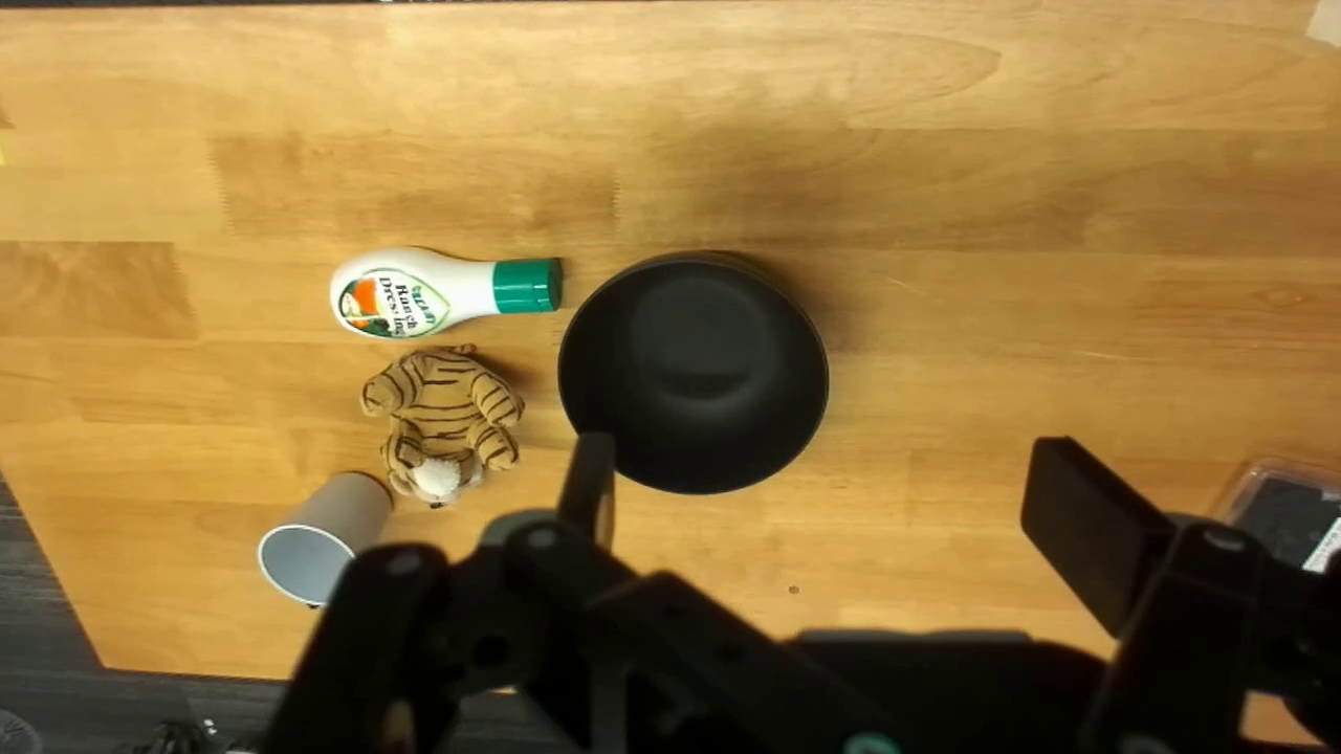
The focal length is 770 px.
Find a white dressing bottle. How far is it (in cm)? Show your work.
Position in the image: (449, 289)
Edge pixels: (330, 293), (562, 293)
Apparent size = 562 - 330 = 232 px
True size ≈ 15.0 cm
Distance from the camera = focal length · true size / apparent size = 770 · 15.0 / 232 = 49.8 cm
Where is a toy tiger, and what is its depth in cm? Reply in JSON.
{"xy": [444, 402], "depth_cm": 52.2}
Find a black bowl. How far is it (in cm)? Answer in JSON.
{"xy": [693, 366], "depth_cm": 54.1}
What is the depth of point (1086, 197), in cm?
47.0
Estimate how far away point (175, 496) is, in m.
0.661
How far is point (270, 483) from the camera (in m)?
0.642
